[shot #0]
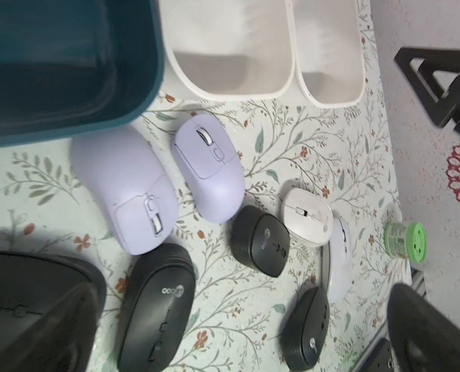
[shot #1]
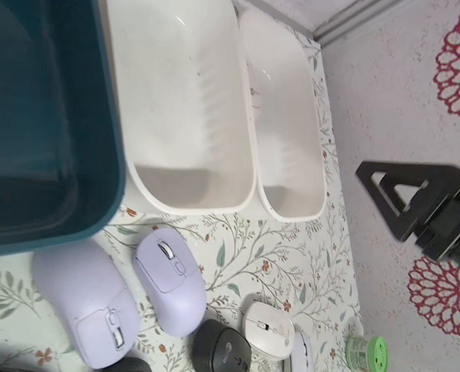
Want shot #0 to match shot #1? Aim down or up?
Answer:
up
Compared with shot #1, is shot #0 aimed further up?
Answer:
no
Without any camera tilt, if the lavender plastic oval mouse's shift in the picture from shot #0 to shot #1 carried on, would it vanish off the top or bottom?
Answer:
bottom
